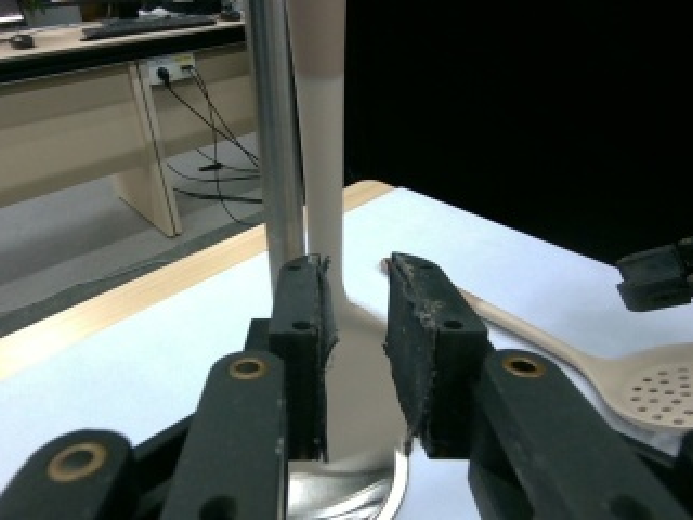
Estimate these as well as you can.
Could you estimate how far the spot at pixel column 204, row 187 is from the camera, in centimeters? That's 219.3 cm.
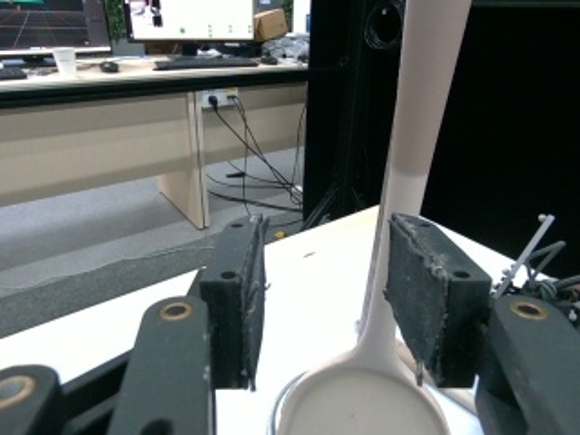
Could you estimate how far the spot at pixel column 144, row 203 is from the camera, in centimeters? That's 214.0 cm.
